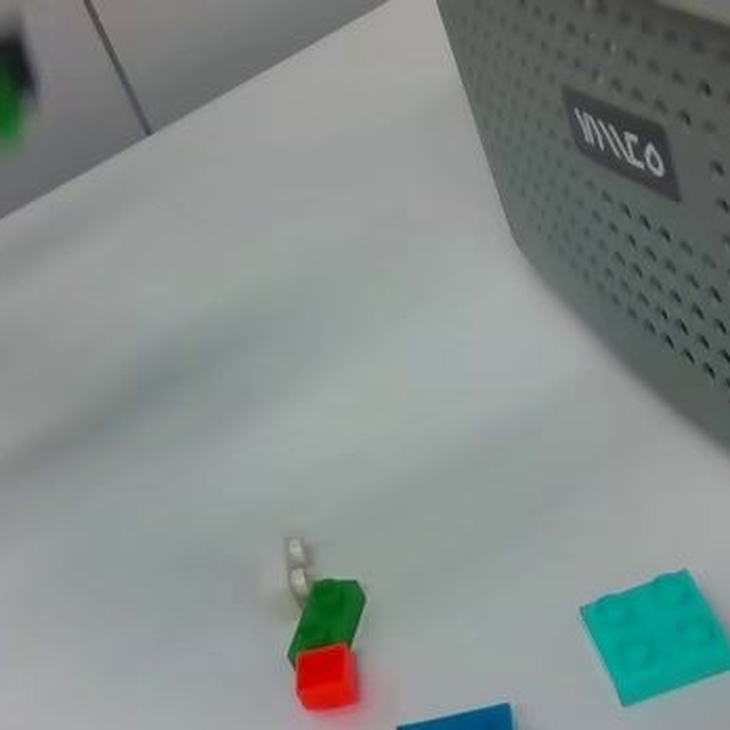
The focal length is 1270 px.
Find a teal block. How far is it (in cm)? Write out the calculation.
Location: (657, 634)
Edge pixels: (600, 657), (714, 615)
Size in the image = √((714 − 600)² + (657 − 615)²) = 121 px
True size ≈ 3.2 cm
Depth = focal length × true size / size in the image = 1270 × 3.2 / 121 = 33.6 cm
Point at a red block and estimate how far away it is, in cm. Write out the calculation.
Location: (326, 672)
Edge pixels: (327, 647), (327, 707)
Size in the image = 707 − 647 = 60 px
True size ≈ 1.8 cm
Depth = focal length × true size / size in the image = 1270 × 1.8 / 60 = 38.1 cm
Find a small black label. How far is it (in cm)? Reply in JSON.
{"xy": [615, 137], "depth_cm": 35.6}
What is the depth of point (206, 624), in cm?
43.4
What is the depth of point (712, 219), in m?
0.33
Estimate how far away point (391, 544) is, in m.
0.43
